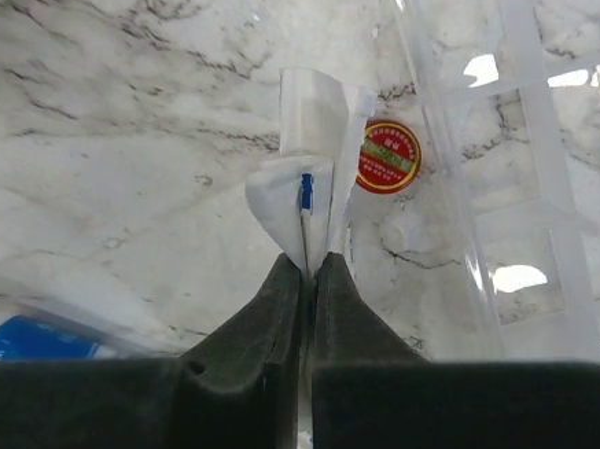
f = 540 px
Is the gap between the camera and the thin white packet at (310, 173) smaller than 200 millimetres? Yes
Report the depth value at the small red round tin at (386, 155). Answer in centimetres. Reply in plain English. The z-distance from the camera to the small red round tin at (386, 155) is 18.4 centimetres.
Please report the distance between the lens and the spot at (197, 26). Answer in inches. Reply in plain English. The range from the camera to the spot at (197, 26) is 7.3 inches.
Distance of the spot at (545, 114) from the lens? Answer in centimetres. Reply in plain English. The spot at (545, 114) appears at a camera distance of 18.1 centimetres.
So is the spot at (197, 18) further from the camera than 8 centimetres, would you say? Yes
